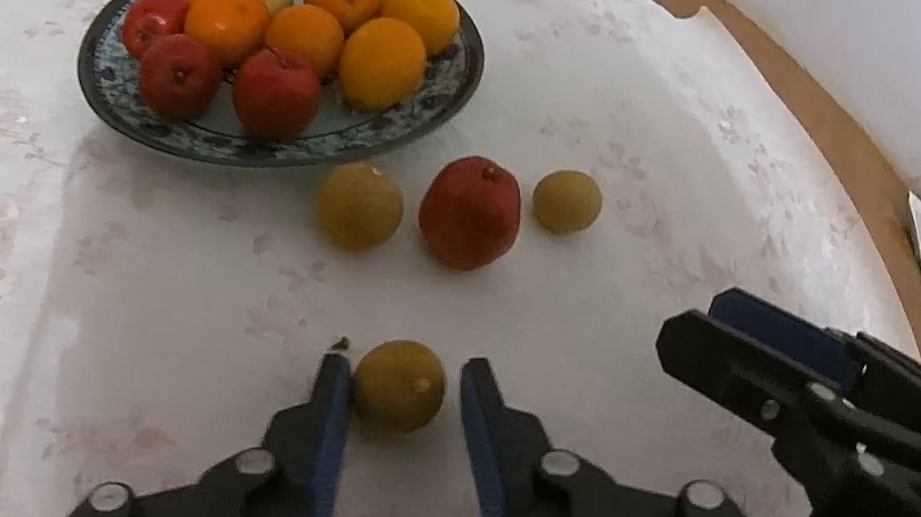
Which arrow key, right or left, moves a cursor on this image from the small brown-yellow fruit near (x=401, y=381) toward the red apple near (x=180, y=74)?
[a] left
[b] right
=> a
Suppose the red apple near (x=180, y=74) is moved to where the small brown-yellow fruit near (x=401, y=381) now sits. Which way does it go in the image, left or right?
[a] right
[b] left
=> a
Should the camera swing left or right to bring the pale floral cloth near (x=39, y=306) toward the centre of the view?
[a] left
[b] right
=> a
